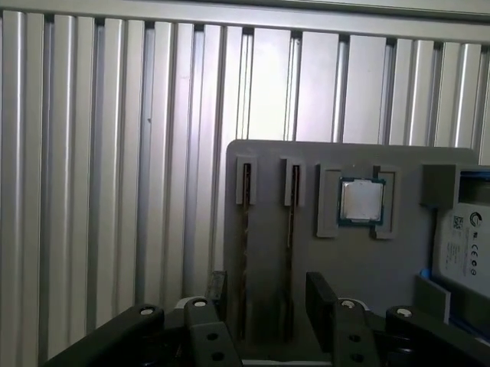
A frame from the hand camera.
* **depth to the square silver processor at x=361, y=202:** 9.2 in.
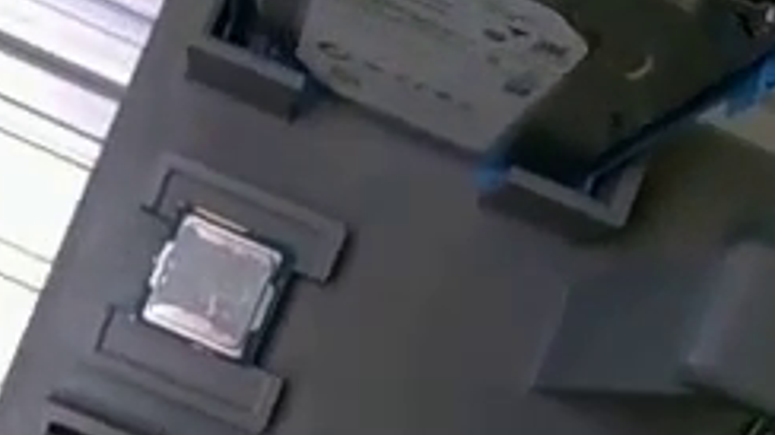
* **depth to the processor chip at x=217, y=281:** 14.0 in.
